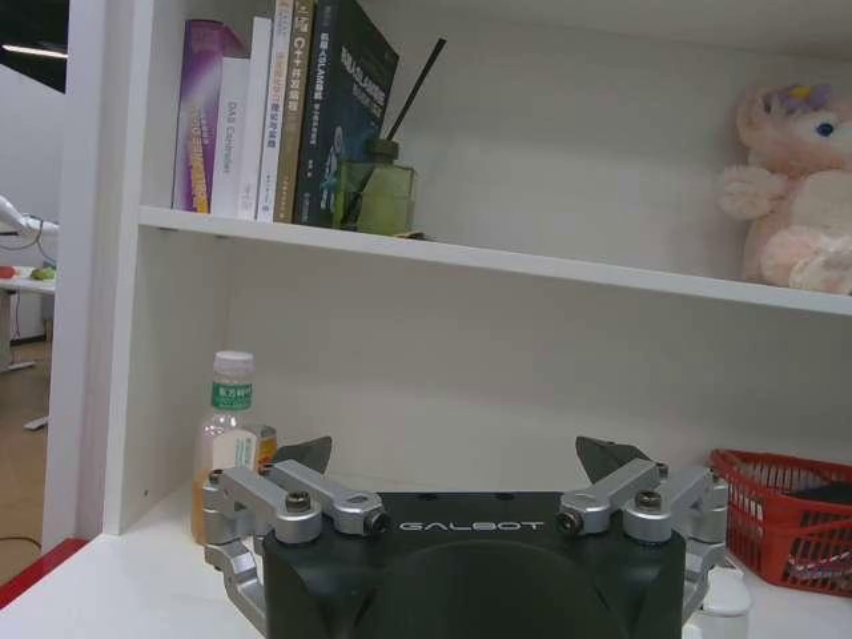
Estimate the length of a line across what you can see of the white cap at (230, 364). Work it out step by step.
Real span ≈ 3.9 cm
Edge pixels: (214, 364), (253, 364)
Apparent span = 253 − 214 = 39 px
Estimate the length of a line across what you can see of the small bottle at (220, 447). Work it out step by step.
Real span ≈ 6.2 cm
Edge pixels: (195, 445), (255, 450)
Apparent span = √((255 − 195)² + (450 − 445)²) = 60 px
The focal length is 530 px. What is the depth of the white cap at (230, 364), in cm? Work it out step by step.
Depth = focal length × real span ÷ apparent span = 530 × 3.9 ÷ 39 = 53.0 cm
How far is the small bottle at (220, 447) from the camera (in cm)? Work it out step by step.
Depth = focal length × real span ÷ apparent span = 530 × 6.2 ÷ 60 = 54.8 cm
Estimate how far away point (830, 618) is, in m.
0.571
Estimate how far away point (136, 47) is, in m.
0.496
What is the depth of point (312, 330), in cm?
76.8
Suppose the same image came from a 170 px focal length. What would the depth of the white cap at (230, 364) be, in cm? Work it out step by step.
Depth = focal length × real span ÷ apparent span = 170 × 3.9 ÷ 39 = 17.0 cm
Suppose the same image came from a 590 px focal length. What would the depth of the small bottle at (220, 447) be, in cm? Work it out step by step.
Depth = focal length × real span ÷ apparent span = 590 × 6.2 ÷ 60 = 61.0 cm
